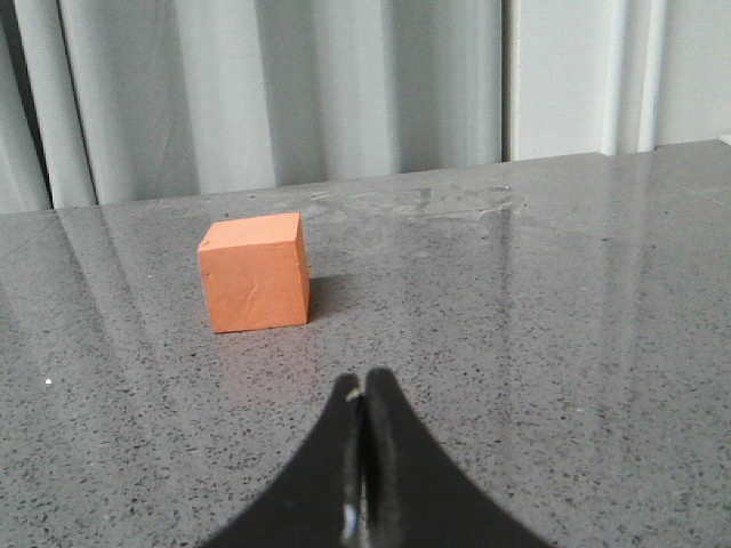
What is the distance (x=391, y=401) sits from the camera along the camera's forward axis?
9.8 centimetres

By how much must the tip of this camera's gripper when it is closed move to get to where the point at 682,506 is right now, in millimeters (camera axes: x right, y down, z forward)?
(115, 58, 92)

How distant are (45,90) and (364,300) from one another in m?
0.507

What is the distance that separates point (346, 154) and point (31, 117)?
1.261ft

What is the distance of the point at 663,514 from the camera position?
20.6 centimetres

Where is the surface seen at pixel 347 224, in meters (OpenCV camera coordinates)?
(-0.014, -0.037, 0.564)

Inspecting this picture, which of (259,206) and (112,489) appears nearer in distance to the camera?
(112,489)

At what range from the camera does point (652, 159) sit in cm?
68.5

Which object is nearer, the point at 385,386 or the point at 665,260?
the point at 385,386

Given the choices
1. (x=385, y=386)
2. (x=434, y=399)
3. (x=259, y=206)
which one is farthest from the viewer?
(x=259, y=206)

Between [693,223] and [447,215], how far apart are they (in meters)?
0.212

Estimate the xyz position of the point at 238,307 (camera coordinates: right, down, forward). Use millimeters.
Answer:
(-80, 30, 362)

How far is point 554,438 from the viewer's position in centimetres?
24.8

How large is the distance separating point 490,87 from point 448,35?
8.2cm

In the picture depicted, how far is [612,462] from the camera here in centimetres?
23.2

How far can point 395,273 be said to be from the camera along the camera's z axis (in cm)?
43.6

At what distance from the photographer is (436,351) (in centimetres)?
32.4

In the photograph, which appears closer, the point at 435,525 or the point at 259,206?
the point at 435,525

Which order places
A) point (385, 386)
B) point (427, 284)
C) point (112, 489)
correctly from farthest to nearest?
point (427, 284) > point (112, 489) > point (385, 386)

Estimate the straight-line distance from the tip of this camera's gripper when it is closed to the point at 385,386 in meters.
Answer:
0.015

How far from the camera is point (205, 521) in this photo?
0.732ft

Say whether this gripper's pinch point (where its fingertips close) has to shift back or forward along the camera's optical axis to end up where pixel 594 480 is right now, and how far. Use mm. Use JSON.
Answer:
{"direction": "forward", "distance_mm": 108}

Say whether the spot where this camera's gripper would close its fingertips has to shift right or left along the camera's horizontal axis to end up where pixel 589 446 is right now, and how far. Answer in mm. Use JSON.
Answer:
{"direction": "right", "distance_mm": 94}

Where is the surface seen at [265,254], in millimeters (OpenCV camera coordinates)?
(-60, -4, 350)

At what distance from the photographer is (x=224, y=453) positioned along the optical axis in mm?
258

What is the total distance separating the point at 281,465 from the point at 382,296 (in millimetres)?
171
